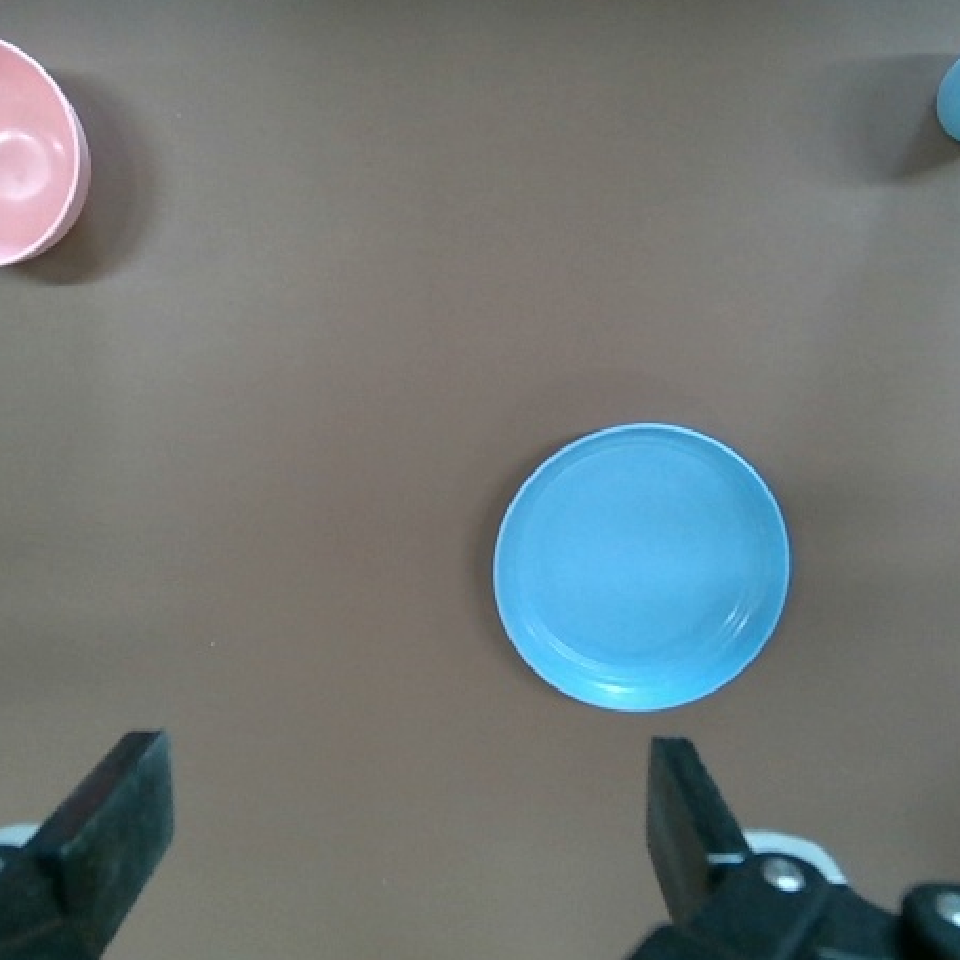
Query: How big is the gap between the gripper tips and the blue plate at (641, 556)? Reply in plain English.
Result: Distance from the fingertips to the blue plate at (641, 556): 16.5 inches.
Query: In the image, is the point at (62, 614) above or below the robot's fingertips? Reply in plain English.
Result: In the image, the point at (62, 614) is above the robot's fingertips.
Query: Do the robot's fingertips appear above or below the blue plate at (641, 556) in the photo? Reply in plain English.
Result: The robot's fingertips appear below the blue plate at (641, 556) in the photo.
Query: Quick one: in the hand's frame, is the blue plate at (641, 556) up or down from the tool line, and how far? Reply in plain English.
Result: The gripper should go 2.1 inches down.
